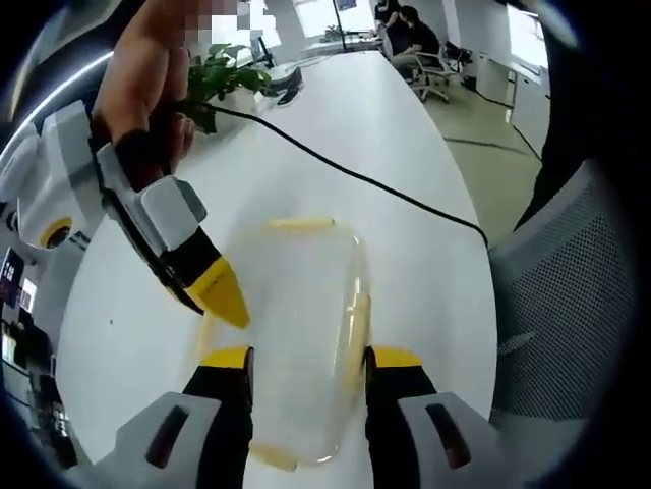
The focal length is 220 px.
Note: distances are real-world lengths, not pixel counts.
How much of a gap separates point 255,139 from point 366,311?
0.447m

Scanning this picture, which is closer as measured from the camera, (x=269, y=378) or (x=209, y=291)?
(x=209, y=291)

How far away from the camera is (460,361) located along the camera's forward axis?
0.144 metres

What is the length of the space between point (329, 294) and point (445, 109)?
8.958ft

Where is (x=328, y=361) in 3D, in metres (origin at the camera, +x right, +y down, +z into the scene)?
(0.008, 0.104, 0.177)

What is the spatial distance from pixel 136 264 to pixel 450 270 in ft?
1.756

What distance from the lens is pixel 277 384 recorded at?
17.3 centimetres

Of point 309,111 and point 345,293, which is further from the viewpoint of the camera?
point 309,111

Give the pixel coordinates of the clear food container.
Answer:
[300, 326]

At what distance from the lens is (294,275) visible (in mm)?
234

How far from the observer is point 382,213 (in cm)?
25.0

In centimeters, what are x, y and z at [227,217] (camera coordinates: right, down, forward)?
(-14.3, -4.5, 31.6)

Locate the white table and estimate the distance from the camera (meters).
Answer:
[387,132], 0.342 meters

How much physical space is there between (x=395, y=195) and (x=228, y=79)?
511mm

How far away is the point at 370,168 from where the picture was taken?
0.297 meters

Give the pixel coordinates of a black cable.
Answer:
[355,174]

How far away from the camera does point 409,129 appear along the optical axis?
335 mm

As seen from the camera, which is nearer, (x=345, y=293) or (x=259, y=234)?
(x=345, y=293)

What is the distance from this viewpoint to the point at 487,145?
139.9 centimetres

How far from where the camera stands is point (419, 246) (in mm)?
216
